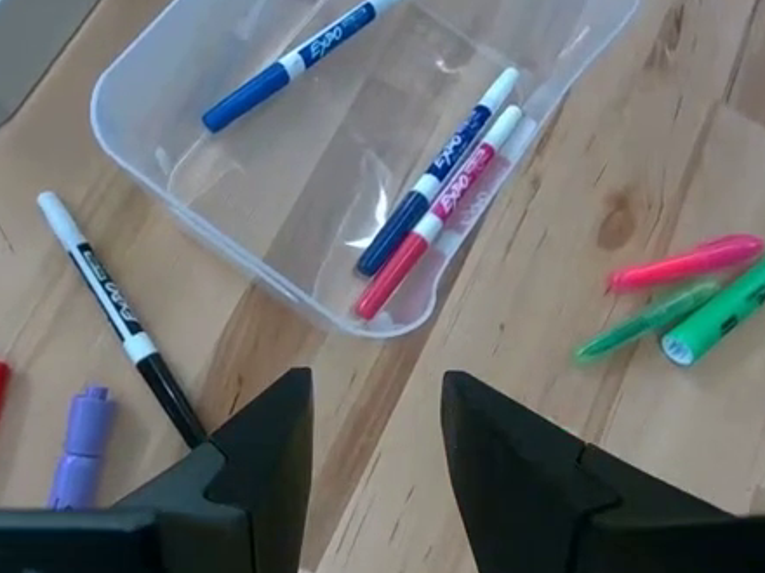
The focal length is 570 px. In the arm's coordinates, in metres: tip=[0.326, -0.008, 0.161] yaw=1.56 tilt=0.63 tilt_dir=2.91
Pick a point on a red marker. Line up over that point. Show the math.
Red marker: at (430, 226)
Spot straight below the gripper: (307, 433)
Error right in the picture ≈ 0.055 m
Error up in the picture ≈ 0.095 m
Picture right, in the arm's axes = (cos(yaw), sin(yaw)) = (cos(1.56), sin(1.56)) = (0.011, 1.000)
Picture up, in the arm's axes = (-sin(yaw), cos(yaw)) = (-1.000, 0.011)
Move = error right × picture right + error up × picture up = 0.055 × (0.011, 1.000) + 0.095 × (-1.000, 0.011) = (-0.094, 0.056) m
New position = tip + move = (0.326, -0.008) + (-0.094, 0.056) = (0.232, 0.048) m
Length of the move = √((-0.094)² + 0.056²) = 0.109 m
Lined up already (within 0.02 m)? 0.109 ≥ 0.02, so no
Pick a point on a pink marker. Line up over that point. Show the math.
Pink marker: at (732, 250)
Spot straight below the gripper: (307, 433)
Error right in the picture ≈ 0.219 m
Error up in the picture ≈ 0.091 m
Picture right, in the arm's axes = (cos(yaw), sin(yaw)) = (cos(1.56), sin(1.56)) = (0.011, 1.000)
Picture up, in the arm's axes = (-sin(yaw), cos(yaw)) = (-1.000, 0.011)
Move = error right × picture right + error up × picture up = 0.219 × (0.011, 1.000) + 0.091 × (-1.000, 0.011) = (-0.089, 0.220) m
New position = tip + move = (0.326, -0.008) + (-0.089, 0.220) = (0.237, 0.212) m
Length of the move = √((-0.089)² + 0.220²) = 0.237 m
Lined up already (within 0.02 m)? 0.237 ≥ 0.02, so no
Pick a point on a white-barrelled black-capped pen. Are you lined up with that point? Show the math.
White-barrelled black-capped pen: at (141, 349)
Spot straight below the gripper: (307, 433)
Error right in the picture ≈ -0.074 m
Error up in the picture ≈ 0.034 m
Picture right, in the arm's axes = (cos(yaw), sin(yaw)) = (cos(1.56), sin(1.56)) = (0.011, 1.000)
Picture up, in the arm's axes = (-sin(yaw), cos(yaw)) = (-1.000, 0.011)
Move = error right × picture right + error up × picture up = -0.074 × (0.011, 1.000) + 0.034 × (-1.000, 0.011) = (-0.035, -0.074) m
New position = tip + move = (0.326, -0.008) + (-0.035, -0.074) = (0.291, -0.082) m
Length of the move = √((-0.035)² + (-0.074)²) = 0.082 m
Lined up (within 0.02 m)? 0.082 ≥ 0.02, so no
